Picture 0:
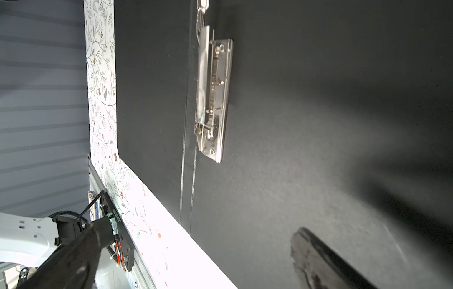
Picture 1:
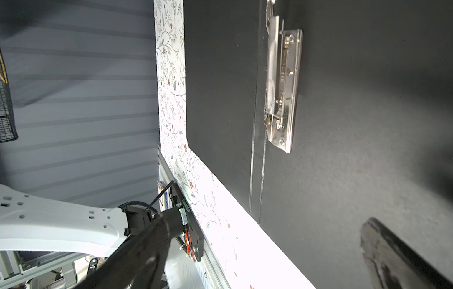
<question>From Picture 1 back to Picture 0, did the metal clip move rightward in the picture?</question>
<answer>No.</answer>
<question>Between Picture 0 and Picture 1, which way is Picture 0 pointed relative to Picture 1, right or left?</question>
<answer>Right.</answer>
